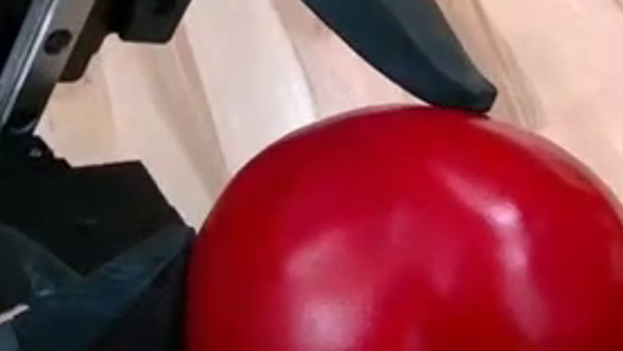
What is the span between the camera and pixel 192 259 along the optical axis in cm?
9.7

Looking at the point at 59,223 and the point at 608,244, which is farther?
the point at 59,223

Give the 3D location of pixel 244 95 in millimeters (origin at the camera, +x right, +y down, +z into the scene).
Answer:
(-30, -36, 336)

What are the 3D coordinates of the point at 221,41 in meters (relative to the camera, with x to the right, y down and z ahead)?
(-0.043, -0.065, 0.357)

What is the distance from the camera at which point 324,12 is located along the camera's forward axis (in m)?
0.104

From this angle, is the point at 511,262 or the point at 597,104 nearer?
the point at 511,262

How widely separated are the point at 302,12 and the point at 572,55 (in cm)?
12.8

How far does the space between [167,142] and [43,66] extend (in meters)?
0.184

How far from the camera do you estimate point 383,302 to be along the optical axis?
77mm

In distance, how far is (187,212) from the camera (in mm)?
318

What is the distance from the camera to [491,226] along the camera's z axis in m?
0.079

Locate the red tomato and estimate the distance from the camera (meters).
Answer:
(430,329), 0.076 meters

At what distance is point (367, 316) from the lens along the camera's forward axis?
7.7 cm

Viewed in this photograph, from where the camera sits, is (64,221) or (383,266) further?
(64,221)

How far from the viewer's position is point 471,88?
101mm

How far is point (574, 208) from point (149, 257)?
2.08 inches

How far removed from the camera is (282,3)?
0.355 metres
